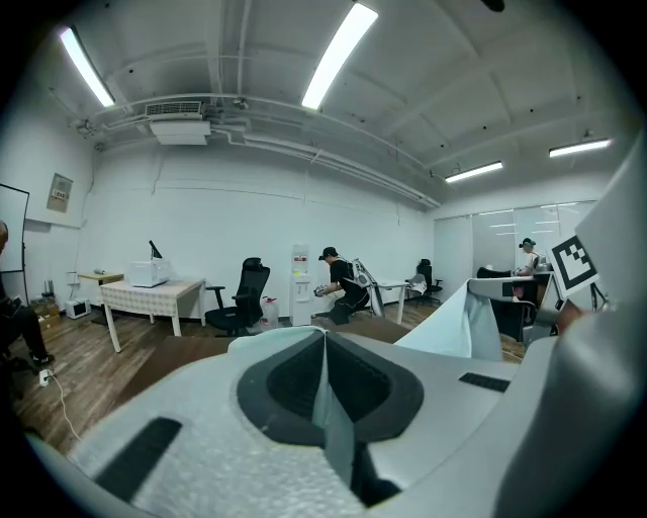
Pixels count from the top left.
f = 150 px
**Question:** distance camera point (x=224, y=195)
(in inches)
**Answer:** 80.4 in.

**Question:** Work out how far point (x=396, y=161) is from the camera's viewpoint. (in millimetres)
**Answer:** 2821 mm.

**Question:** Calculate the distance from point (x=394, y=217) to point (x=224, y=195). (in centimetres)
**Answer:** 361.1 cm.

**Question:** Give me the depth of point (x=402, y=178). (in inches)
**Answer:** 131.1 in.

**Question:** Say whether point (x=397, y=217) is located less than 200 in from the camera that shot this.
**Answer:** Yep.

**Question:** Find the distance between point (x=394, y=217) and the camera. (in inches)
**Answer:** 138.9 in.

